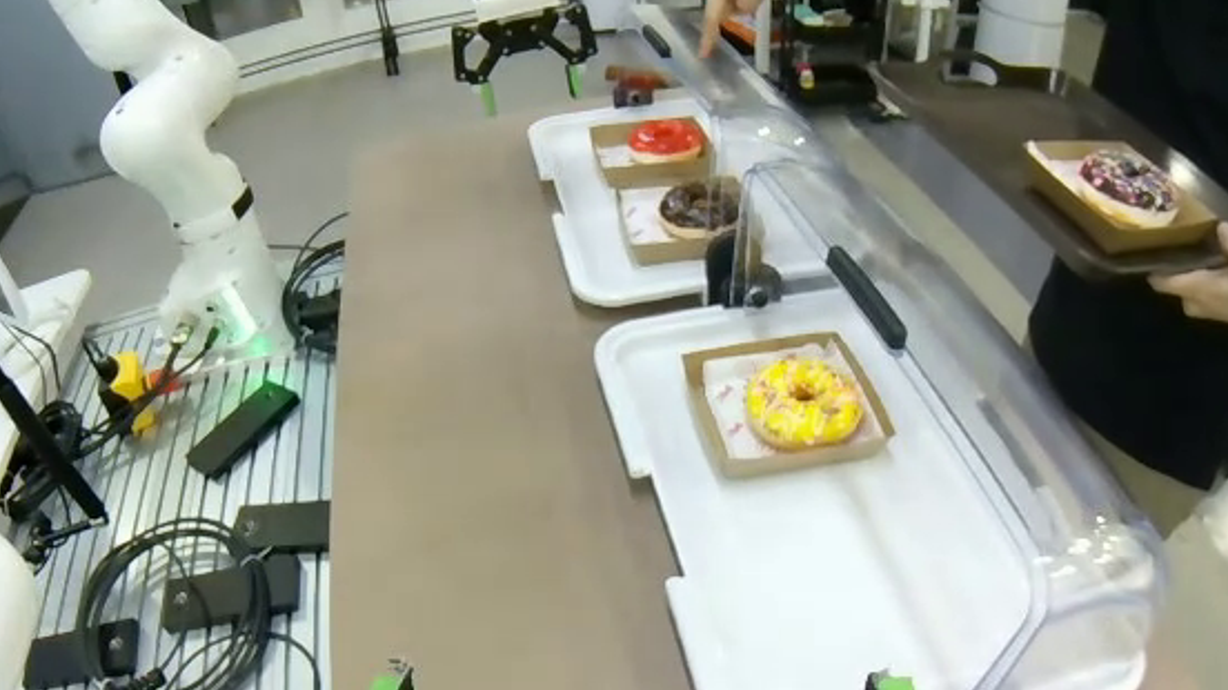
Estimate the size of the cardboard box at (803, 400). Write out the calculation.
True span ~ 15.1 cm
Edges: (696, 419), (874, 389)
Span in pixels = sqrt((874 - 696)**2 + (419 - 389)**2) = 181 px
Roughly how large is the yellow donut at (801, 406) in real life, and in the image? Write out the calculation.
True span ~ 9.2 cm
Edges: (746, 403), (859, 403)
Span in pixels = 859 - 746 = 113 px
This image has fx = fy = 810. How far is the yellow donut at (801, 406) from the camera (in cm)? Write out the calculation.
Distance from the camera = focal length * true span / span in pixels = 810 * 9.2 / 113 = 65.9 cm
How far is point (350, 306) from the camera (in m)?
0.829
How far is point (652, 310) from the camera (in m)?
0.771
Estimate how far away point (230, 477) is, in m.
0.873
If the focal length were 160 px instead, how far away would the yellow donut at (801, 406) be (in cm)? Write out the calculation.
Distance from the camera = focal length * true span / span in pixels = 160 * 9.2 / 113 = 13.0 cm
